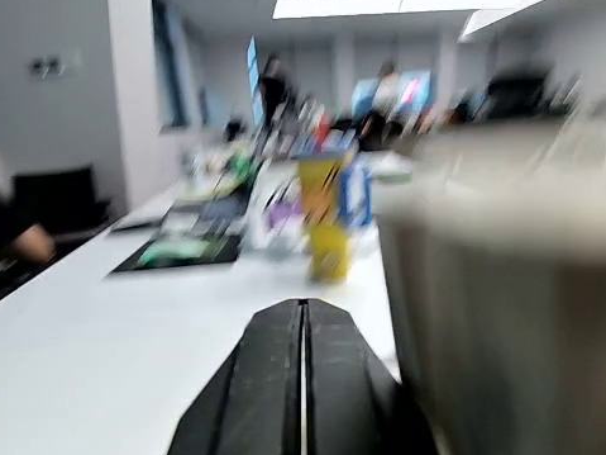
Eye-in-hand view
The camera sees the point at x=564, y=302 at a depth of 4.6cm.
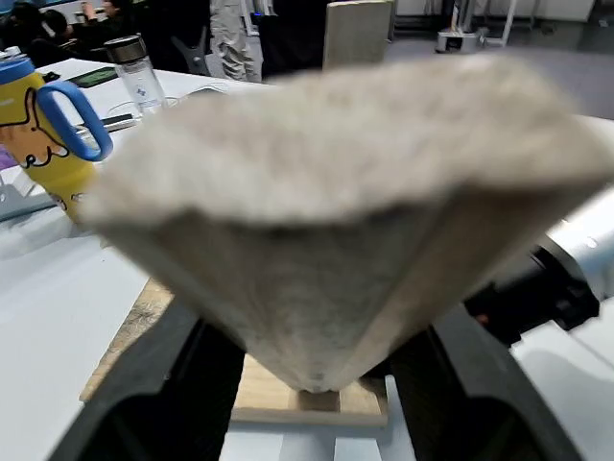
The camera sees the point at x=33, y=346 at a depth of 24.1cm.
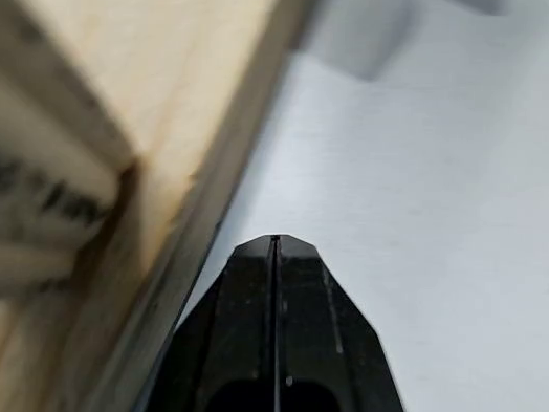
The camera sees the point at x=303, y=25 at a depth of 12.9cm.
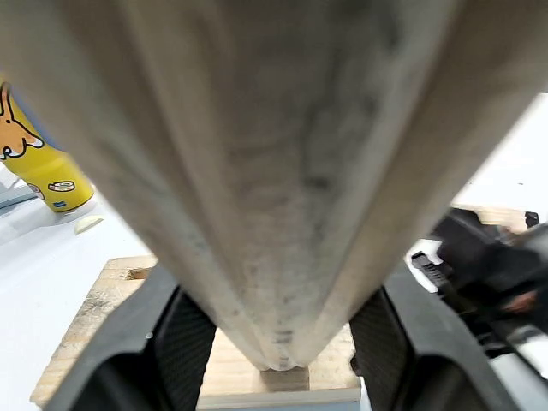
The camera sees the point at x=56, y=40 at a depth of 3.0cm.
